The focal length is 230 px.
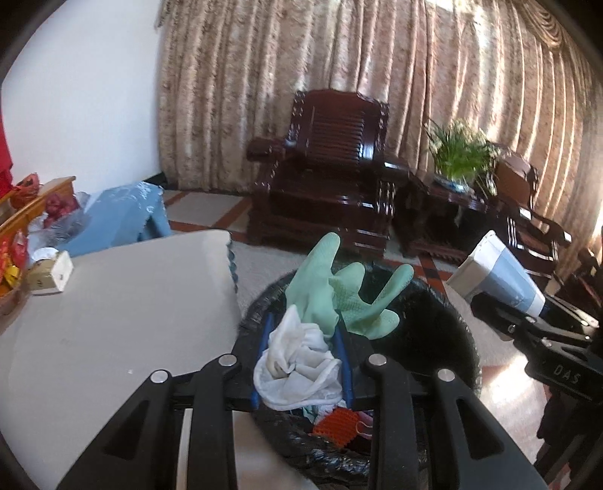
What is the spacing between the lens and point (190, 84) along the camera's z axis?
4.837ft

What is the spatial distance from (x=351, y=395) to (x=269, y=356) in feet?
0.117

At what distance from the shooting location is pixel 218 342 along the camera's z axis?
0.905 ft

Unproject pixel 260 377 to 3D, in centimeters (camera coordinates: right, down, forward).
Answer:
(-1.5, 4.4, 7.6)

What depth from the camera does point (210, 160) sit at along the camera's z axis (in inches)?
74.74

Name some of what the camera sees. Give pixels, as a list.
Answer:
- green rubber glove (332, 290)

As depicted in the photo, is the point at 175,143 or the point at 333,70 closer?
the point at 333,70

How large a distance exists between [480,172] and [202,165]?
230.9cm

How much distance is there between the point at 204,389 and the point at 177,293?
0.328 meters

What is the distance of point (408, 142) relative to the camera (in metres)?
1.518

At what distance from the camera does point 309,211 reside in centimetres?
116.6

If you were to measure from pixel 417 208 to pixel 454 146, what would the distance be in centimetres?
46.2

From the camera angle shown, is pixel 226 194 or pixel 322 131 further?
pixel 226 194

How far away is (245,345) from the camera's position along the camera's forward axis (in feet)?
0.291

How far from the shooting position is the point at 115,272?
1.147 feet

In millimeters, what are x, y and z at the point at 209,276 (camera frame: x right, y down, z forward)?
(-162, 35, 381)

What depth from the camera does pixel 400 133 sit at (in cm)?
147.3

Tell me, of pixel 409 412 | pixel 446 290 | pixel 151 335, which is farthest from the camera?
pixel 446 290
